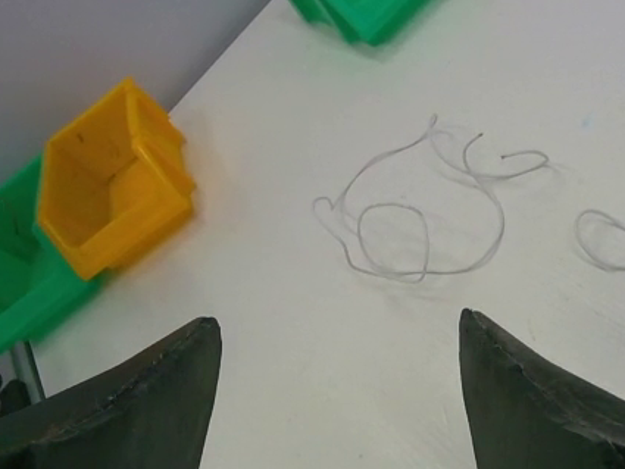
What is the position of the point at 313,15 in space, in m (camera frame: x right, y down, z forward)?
(0.002, -0.215, 0.576)

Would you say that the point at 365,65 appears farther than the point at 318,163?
Yes

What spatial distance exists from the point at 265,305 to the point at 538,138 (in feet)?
0.701

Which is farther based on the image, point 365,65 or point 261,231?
point 365,65

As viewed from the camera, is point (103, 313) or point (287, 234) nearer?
point (287, 234)

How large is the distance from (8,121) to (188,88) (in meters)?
0.199

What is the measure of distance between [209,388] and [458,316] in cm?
20.6

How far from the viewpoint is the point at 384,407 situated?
1.020ft

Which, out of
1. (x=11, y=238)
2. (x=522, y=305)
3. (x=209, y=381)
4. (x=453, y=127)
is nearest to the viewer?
(x=209, y=381)

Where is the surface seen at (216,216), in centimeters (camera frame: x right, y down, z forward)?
(-8.2, -1.5, 51.3)

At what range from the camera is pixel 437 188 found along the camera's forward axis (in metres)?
0.378

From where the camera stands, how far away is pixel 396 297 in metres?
0.348

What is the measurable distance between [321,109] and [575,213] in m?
0.262

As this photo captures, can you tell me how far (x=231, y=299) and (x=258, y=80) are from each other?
270 millimetres

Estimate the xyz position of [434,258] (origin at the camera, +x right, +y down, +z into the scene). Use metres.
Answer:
(0.074, 0.014, 0.347)

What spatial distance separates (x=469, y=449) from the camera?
0.887ft

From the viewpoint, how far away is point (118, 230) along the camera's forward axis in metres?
0.520

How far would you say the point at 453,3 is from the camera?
1.581 feet

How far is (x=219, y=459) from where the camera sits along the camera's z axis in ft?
1.180

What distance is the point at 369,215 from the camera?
1.314ft

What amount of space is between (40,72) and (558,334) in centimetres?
59.0

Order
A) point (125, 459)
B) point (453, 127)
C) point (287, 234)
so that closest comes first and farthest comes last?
point (125, 459), point (453, 127), point (287, 234)

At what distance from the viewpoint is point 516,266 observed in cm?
31.0
